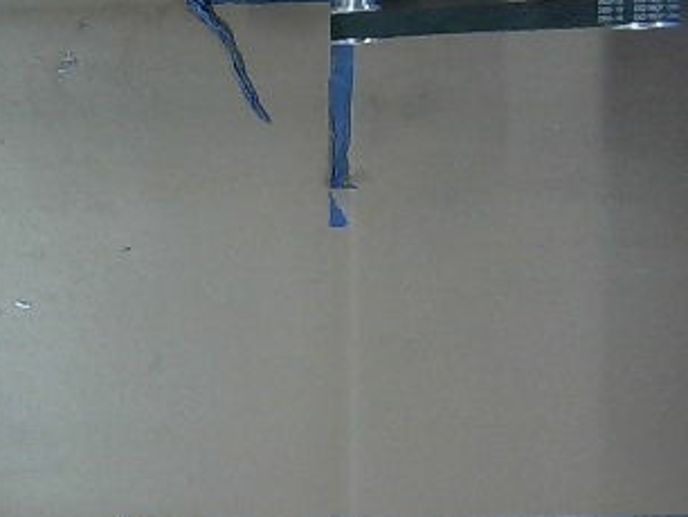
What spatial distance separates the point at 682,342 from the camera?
47.9 centimetres

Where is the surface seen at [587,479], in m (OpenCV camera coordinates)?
(0.107, 0.098, 0.486)

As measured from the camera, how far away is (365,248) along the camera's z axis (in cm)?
46.0

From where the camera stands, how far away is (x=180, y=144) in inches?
17.56

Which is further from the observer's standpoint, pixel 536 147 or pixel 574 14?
pixel 536 147

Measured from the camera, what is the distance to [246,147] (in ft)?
1.472

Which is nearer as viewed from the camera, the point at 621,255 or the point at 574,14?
the point at 574,14

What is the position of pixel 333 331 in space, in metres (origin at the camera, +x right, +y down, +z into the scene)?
(-0.005, 0.032, 0.465)

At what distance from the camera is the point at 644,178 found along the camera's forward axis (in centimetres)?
46.6

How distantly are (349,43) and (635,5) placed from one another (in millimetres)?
119

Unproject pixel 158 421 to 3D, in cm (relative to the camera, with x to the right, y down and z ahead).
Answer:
(-8.3, 7.3, 46.5)

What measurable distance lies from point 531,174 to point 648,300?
0.249 ft

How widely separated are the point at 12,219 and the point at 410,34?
0.189m

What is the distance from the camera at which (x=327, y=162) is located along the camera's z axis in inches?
17.83

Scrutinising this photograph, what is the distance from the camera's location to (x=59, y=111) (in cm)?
43.9

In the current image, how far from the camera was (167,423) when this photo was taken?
0.466m

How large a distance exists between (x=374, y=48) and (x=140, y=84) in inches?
3.98

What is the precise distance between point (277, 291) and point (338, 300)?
0.027 metres

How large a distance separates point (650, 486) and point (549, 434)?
51 millimetres

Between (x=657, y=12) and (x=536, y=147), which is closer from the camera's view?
(x=657, y=12)

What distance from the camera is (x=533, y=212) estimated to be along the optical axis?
46.4cm
